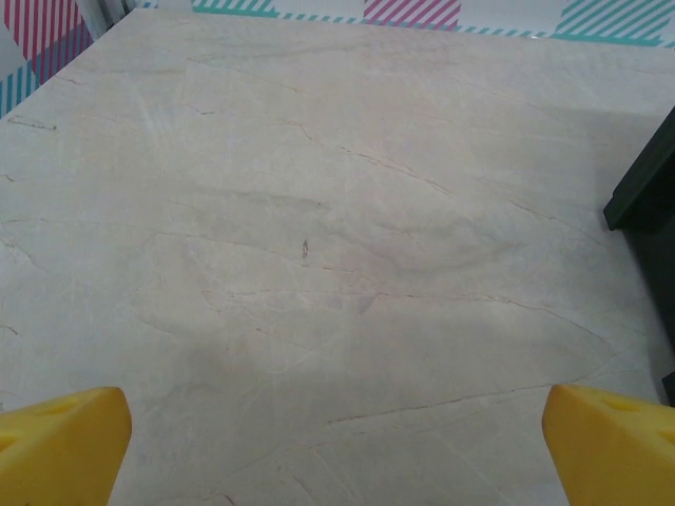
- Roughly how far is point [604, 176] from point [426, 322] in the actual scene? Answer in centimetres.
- Somewhere around 14.9 centimetres.
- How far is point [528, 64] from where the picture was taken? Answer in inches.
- That's 12.4 inches.
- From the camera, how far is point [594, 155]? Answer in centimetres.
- 24.5 centimetres from the camera.
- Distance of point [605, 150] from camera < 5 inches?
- no
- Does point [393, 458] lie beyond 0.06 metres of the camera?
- yes
